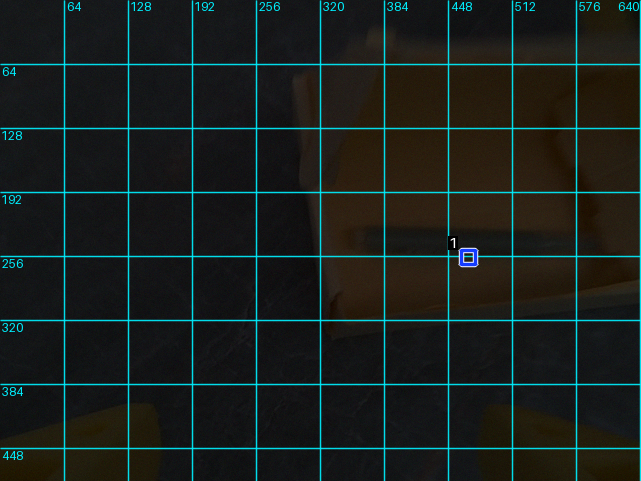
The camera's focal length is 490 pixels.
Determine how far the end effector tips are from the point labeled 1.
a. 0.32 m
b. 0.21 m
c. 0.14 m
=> c
